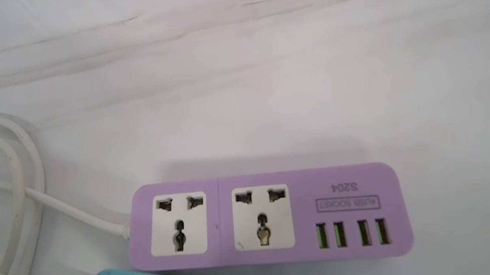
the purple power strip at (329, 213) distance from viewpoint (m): 0.150
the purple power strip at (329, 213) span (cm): 15.5
